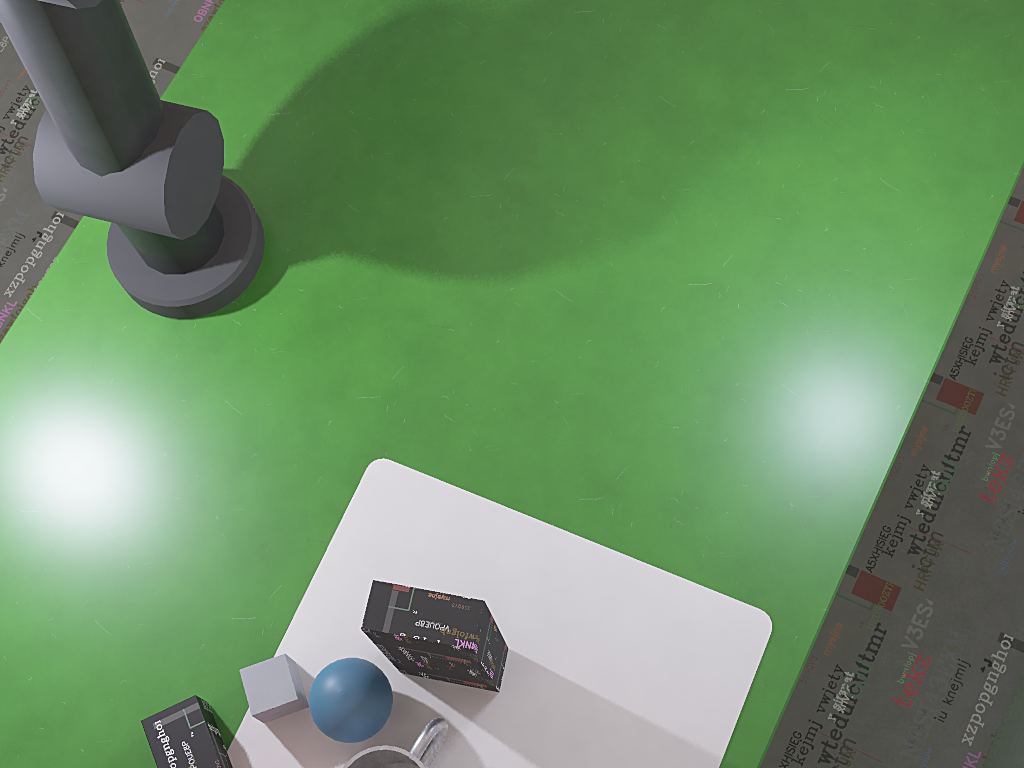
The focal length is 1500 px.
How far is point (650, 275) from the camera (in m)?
1.337
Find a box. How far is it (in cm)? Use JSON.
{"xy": [436, 635], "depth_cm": 106.1}
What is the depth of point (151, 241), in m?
1.284
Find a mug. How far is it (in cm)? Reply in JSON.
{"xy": [401, 757], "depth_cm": 116.2}
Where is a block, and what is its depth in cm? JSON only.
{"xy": [274, 688], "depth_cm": 119.4}
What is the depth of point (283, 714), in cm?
121.8
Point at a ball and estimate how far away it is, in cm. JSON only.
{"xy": [350, 700], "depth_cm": 115.8}
